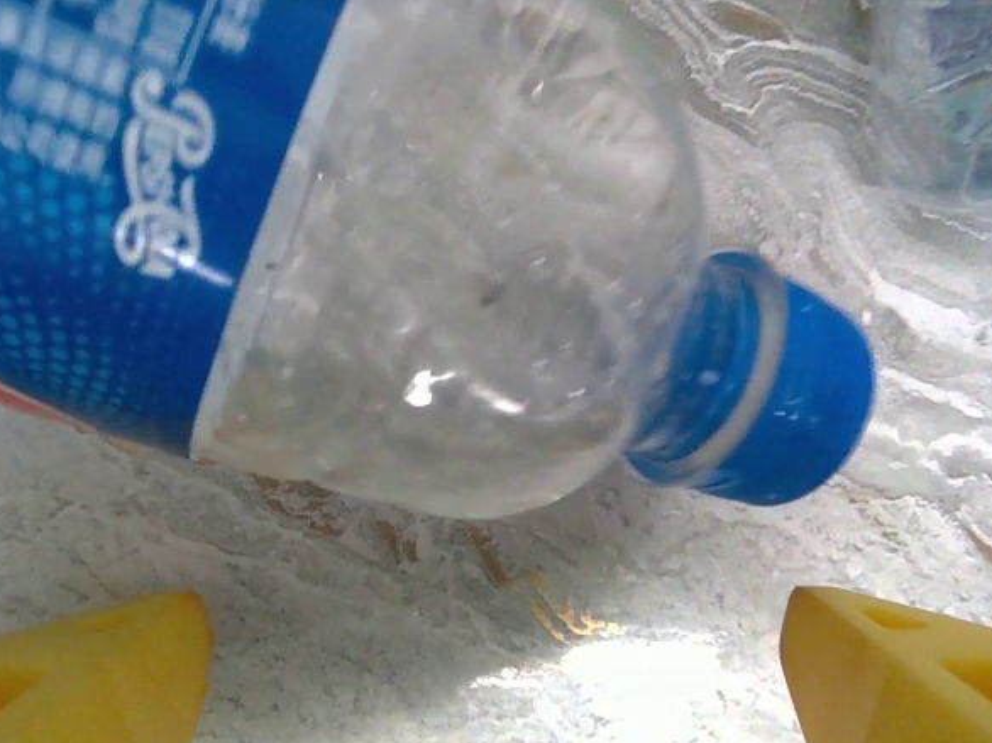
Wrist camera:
By how much, and which way, is the blue label at [63, 285] off to the side of the gripper? Measure in mm. A rough figure will do. Return JSON. Positive means right. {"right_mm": -35}
Give me the range from the camera to the blue label at [63, 285]. Measure in mm. A rough figure will do. Return JSON. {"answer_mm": 54}
